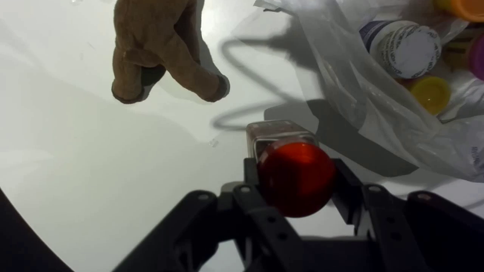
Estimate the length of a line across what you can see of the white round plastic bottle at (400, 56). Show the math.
Actual span ≈ 5.0 cm
Edges: (400, 20), (400, 78)
Apparent span = 78 - 20 = 58 px
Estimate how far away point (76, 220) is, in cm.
39.4
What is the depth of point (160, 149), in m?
0.344
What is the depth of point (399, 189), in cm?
35.6
